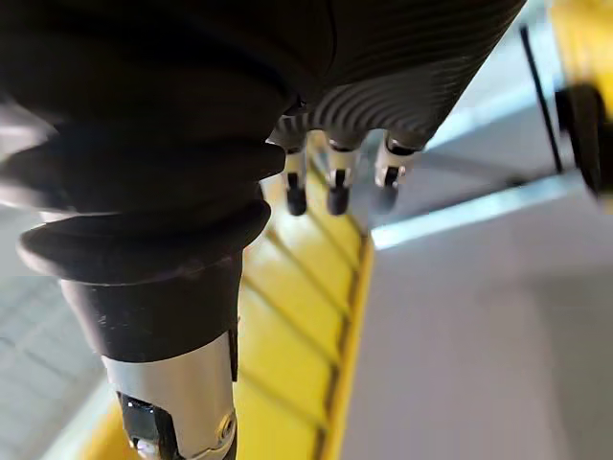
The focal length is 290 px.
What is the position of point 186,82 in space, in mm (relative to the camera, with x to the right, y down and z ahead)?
(-18, -25, 46)

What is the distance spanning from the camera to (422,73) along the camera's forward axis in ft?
0.25

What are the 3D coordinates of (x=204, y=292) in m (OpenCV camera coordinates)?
(-0.020, 0.011, 0.061)

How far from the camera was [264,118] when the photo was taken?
0.06 meters

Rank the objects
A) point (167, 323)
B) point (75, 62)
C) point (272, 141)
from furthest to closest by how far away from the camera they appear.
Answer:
point (272, 141) > point (167, 323) > point (75, 62)

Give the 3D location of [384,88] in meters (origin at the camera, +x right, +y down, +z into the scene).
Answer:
(0.024, -0.043, 0.082)

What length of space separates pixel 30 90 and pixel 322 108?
0.07 m

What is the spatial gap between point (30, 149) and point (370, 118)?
0.292ft

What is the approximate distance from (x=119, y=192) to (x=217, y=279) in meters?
0.03

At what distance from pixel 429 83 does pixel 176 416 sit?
0.11m

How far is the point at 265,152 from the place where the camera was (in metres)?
0.07

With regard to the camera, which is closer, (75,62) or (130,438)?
(75,62)

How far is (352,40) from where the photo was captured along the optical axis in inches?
2.46

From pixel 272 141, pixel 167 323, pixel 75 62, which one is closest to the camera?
pixel 75 62

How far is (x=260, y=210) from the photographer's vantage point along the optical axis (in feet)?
0.23

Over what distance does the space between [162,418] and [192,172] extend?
0.05 m

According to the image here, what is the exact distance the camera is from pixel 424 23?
0.06 metres

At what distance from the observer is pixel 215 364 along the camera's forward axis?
68 mm

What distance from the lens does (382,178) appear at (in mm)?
165

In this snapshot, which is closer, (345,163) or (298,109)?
(298,109)

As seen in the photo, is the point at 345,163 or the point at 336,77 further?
the point at 345,163

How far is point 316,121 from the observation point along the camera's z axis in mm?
101

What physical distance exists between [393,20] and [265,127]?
34 millimetres
